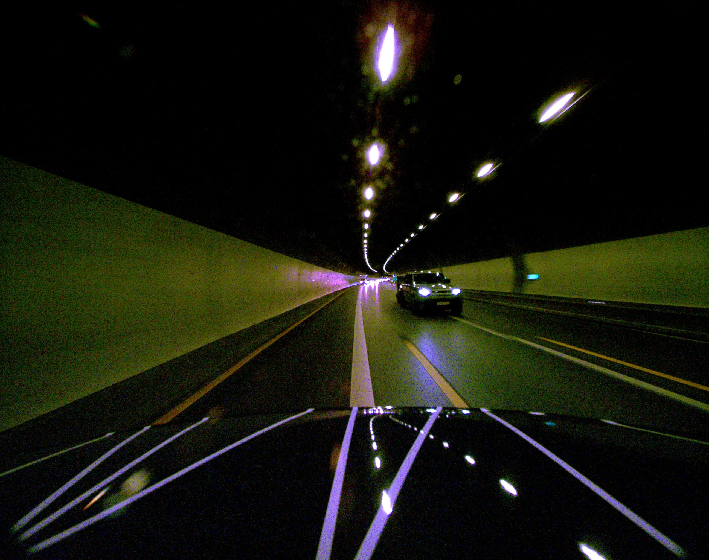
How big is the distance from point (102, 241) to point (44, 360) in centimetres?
180

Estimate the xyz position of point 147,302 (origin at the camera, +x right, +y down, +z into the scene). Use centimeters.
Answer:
(-405, 37, 484)

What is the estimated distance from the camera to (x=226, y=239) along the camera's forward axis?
7323 mm

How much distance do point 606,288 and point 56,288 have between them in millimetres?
19315

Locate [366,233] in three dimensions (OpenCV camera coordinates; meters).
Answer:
(1.28, -6.08, 30.90)

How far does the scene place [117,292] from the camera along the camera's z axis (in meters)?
4.26

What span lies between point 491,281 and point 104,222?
26.4 metres

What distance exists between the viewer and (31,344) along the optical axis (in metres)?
3.09

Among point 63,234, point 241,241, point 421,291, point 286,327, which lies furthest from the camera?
point 421,291

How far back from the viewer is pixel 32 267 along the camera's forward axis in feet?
10.3

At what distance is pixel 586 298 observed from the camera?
13063mm

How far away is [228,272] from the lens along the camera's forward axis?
7.81 meters

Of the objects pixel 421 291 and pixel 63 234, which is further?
pixel 421 291

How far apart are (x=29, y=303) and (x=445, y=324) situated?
8972 mm

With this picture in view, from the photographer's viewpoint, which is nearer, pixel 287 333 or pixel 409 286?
pixel 287 333

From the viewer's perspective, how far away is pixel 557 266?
16042 millimetres

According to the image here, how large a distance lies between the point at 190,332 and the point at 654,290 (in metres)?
17.4

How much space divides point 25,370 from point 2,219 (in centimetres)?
178

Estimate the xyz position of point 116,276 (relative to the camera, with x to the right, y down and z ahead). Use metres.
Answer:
(-4.06, -0.11, 4.23)

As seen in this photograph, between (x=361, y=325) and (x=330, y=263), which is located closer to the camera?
(x=361, y=325)

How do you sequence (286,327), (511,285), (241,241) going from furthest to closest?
1. (511,285)
2. (286,327)
3. (241,241)

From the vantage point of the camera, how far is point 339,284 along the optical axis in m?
43.6

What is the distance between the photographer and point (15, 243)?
9.66 ft
